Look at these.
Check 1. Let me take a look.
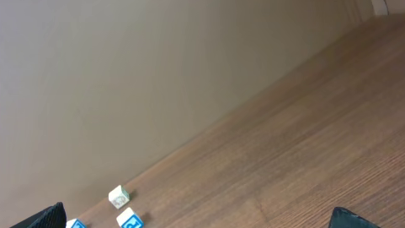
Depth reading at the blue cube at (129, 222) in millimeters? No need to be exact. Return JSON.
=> {"value_mm": 446}
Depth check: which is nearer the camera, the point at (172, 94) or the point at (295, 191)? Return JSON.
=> {"value": "point at (295, 191)"}
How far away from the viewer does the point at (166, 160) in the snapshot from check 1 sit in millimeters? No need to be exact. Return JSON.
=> {"value_mm": 624}
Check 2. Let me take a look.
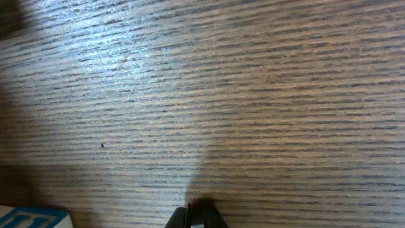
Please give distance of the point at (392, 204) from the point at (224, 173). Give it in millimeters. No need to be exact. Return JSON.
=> {"value_mm": 49}
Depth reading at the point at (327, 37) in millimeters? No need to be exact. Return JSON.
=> {"value_mm": 69}
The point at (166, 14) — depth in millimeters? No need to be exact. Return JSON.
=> {"value_mm": 78}
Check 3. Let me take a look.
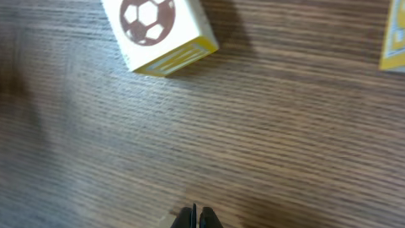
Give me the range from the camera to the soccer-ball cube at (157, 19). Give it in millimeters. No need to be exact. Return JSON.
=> {"value_mm": 92}
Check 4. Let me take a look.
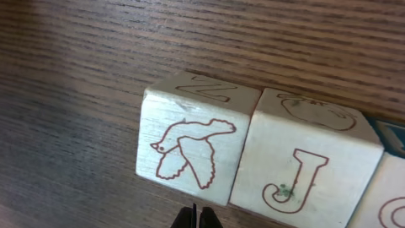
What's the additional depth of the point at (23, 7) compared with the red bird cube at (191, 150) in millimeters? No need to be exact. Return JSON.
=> {"value_mm": 39}
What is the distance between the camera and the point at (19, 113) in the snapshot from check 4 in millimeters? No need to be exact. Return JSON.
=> {"value_mm": 136}
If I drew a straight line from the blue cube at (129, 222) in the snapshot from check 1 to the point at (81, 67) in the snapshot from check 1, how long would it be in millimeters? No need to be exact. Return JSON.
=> {"value_mm": 323}
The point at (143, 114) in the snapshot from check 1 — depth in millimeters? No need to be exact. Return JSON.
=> {"value_mm": 609}
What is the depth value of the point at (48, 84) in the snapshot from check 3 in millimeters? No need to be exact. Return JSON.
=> {"value_mm": 144}
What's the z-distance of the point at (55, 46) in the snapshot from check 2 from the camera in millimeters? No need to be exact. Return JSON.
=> {"value_mm": 91}
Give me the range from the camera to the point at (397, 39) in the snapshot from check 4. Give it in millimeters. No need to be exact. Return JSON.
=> {"value_mm": 78}
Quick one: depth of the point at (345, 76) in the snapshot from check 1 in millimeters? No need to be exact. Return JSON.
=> {"value_mm": 498}
